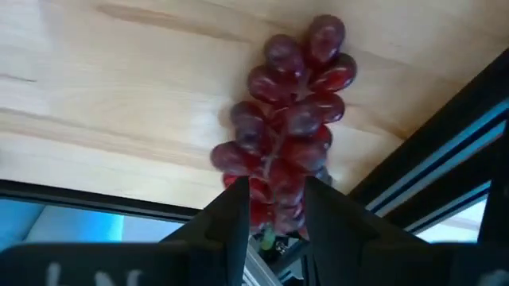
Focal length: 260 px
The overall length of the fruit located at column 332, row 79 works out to 22mm.
